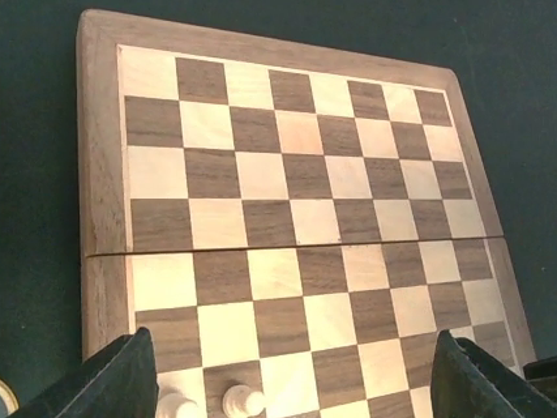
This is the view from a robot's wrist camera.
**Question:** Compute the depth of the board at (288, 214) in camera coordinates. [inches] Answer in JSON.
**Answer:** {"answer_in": 11.8}

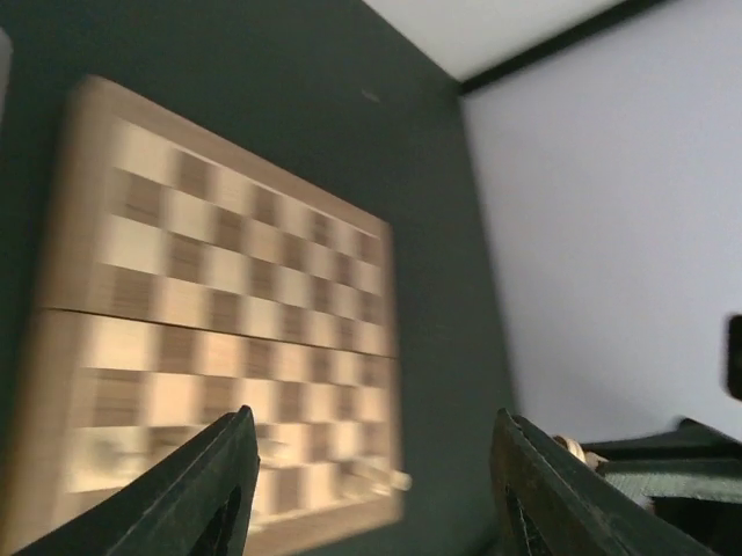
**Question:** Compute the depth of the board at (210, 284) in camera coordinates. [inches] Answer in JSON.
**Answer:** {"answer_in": 11.7}

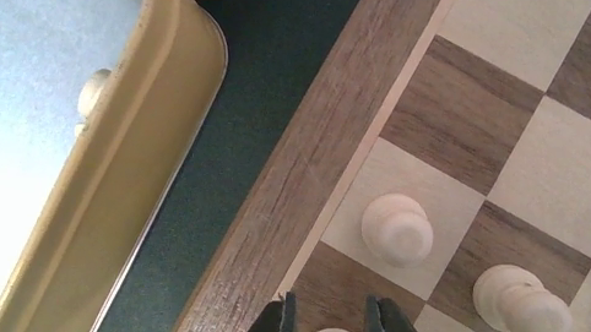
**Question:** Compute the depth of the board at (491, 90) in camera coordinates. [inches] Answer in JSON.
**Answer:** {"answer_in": 4.7}

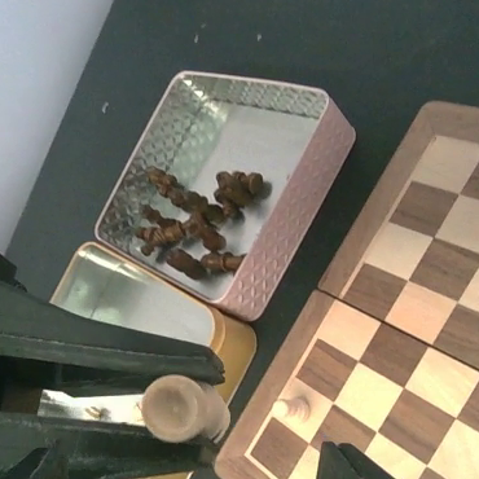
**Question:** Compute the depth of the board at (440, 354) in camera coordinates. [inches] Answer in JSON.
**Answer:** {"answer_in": 11.1}

